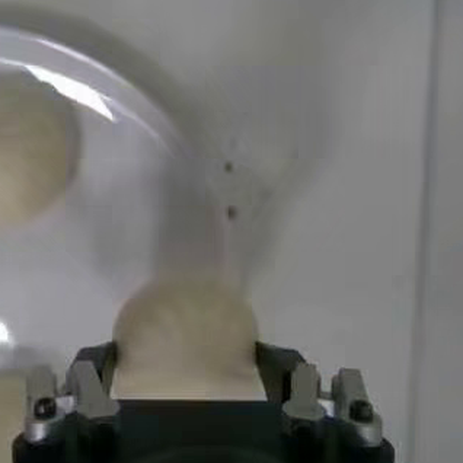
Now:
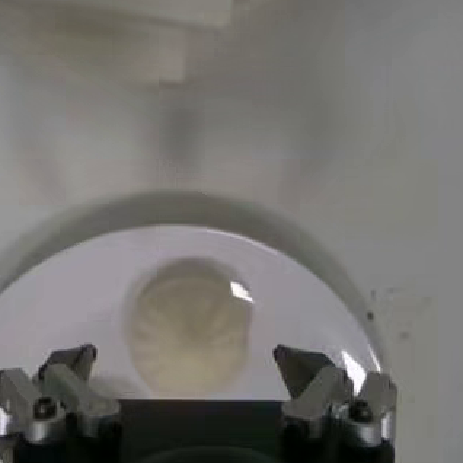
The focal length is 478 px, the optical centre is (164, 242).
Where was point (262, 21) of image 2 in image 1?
out of view
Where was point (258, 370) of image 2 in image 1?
[70, 225]
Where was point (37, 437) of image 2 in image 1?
on the gripper
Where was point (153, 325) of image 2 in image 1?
out of view
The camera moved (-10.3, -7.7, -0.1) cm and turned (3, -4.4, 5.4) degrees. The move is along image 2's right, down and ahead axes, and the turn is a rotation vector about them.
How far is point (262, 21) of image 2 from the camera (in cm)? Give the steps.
In image 1: out of view, so can't triangulate
Estimated depth ≈ 33.8 cm
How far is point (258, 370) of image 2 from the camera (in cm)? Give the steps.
In image 1: (70, 225)
Lens distortion: small
Corrected for the turn = (70, 225) rotated by (-3, 4.4, -5.4) degrees = (108, 257)
Disparity in x = 108 - 258 = -150 px
Pixels from centre = 108 - 164 = -56 px
Depth = (focal length · move right - pixels from centre · move ahead) / disparity = (478 · (-10.3) - (-56) · (-0.1)) / (-150) = (-4923.4 - 5.6) / (-150) = -4929 / (-150) = 32.9 cm
